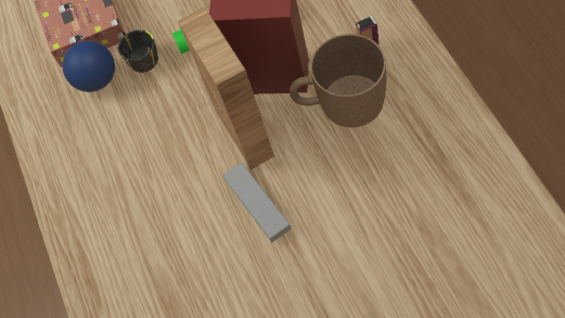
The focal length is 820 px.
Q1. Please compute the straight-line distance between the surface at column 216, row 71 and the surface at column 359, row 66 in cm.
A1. 24.8 cm

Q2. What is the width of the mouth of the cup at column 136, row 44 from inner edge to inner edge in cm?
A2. 4.5 cm

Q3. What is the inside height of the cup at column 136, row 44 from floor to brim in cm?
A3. 3.1 cm

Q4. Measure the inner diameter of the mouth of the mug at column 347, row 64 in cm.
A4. 8.4 cm

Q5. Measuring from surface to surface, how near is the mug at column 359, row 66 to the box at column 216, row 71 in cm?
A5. 5.0 cm

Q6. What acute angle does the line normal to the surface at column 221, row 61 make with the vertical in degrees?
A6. 0°

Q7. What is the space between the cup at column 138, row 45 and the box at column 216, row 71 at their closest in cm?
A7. 11.2 cm

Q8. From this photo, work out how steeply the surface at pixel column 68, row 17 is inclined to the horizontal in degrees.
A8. 0°

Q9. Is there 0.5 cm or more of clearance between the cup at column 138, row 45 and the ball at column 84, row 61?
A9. yes

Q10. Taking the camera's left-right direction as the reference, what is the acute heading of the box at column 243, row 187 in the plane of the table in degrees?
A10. 55°

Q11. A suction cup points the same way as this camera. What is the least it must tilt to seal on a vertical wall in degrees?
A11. 61°

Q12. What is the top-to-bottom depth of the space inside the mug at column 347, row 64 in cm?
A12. 7.9 cm

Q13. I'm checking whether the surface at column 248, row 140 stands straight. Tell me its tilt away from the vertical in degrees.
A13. 0°

